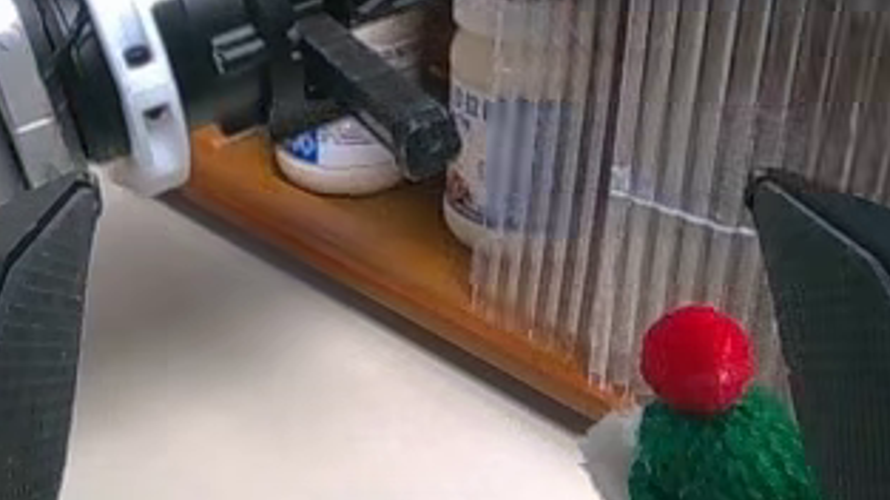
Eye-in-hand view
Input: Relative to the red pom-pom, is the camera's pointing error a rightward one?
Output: no
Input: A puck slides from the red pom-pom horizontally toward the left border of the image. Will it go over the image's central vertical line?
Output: yes
